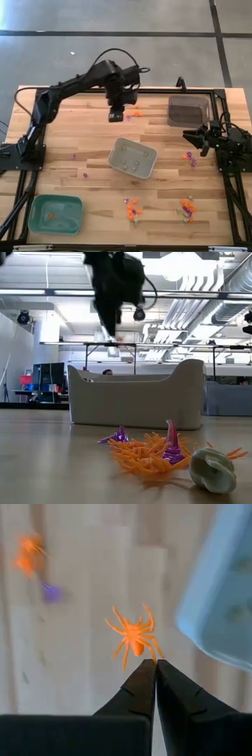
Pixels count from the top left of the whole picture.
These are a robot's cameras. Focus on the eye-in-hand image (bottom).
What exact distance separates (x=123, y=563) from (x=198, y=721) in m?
0.234

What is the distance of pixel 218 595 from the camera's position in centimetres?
28.5

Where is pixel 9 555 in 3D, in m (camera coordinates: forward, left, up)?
(0.248, 0.125, 0.080)

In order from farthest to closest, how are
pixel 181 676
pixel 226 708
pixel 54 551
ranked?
pixel 54 551, pixel 181 676, pixel 226 708

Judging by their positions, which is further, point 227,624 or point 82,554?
point 227,624

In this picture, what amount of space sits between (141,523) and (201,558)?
8.4 centimetres

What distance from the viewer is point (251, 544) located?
27.8 cm

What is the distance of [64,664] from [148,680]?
0.215 m

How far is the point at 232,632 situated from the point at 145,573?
0.464 ft

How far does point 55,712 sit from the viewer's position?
28.7cm

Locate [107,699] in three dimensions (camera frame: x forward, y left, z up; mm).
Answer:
(293, 24, -90)

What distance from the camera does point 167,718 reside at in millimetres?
79

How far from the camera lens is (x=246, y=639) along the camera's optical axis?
0.300m

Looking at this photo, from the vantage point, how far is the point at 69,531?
0.252 meters

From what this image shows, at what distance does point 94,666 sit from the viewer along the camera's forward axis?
0.928 feet

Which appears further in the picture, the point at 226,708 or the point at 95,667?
the point at 95,667

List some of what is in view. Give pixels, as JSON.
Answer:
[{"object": "orange spider", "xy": [134, 635]}]

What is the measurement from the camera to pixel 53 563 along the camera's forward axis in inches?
10.06
